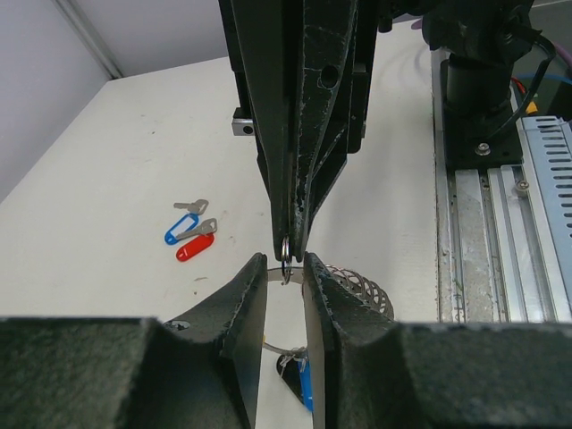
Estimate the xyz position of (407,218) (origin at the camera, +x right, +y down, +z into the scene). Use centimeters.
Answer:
(11.9, 0.1, 34.3)

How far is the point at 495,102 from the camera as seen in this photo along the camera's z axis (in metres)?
0.371

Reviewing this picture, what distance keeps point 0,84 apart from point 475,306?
81.8 centimetres

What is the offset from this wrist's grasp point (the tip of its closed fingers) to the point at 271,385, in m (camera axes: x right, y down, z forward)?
(-0.012, 0.118, 0.133)

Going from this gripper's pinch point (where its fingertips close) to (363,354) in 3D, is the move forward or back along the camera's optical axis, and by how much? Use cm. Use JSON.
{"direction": "back", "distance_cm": 10.5}

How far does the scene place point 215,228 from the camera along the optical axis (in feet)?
1.342

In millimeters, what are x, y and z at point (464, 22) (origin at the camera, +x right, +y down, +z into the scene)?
(157, -173, 306)

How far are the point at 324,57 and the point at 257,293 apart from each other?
0.100 m

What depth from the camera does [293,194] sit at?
0.506 feet

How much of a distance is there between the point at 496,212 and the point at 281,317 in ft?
0.727

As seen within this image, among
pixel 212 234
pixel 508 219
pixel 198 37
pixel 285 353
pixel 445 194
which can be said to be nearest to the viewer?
pixel 285 353

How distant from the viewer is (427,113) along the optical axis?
0.427 m

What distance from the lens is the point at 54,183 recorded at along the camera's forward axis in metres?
0.592

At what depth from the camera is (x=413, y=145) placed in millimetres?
400

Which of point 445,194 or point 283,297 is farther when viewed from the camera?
point 445,194

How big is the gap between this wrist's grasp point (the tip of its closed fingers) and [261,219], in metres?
0.252

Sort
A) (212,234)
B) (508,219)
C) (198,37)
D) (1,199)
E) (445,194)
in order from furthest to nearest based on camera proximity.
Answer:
(198,37) → (1,199) → (212,234) → (445,194) → (508,219)

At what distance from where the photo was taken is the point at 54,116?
2.357 ft

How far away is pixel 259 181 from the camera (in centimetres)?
43.9

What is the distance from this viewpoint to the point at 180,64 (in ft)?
2.657

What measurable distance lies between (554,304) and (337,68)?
9.83 inches

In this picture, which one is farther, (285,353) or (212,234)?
(212,234)

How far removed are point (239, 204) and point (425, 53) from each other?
350mm

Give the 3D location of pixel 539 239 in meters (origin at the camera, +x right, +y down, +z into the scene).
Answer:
(0.216, 0.018, 0.296)

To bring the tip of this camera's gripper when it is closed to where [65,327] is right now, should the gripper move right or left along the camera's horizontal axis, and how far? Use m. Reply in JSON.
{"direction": "left", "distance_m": 0.022}

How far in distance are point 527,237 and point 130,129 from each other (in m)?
0.618

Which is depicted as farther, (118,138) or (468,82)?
(118,138)
